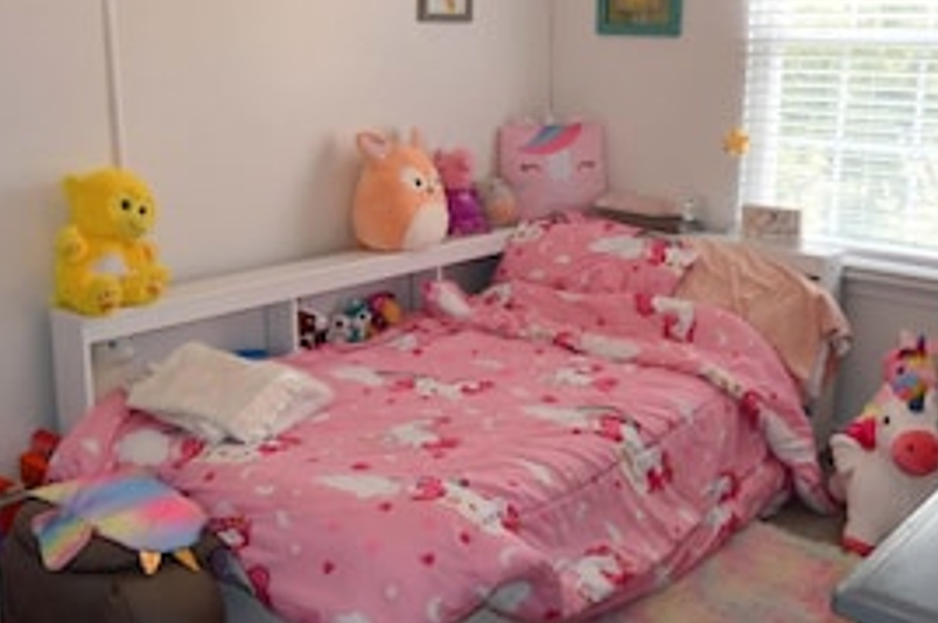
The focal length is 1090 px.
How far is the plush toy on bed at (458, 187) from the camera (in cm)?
365.2
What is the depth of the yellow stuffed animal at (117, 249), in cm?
263.7
